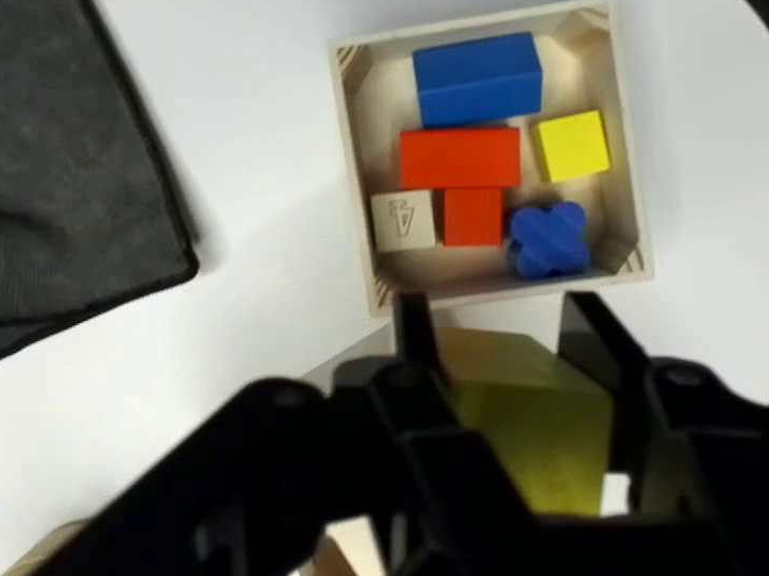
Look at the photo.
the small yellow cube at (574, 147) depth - 0.39 metres
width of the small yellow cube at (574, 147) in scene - 0.03 metres
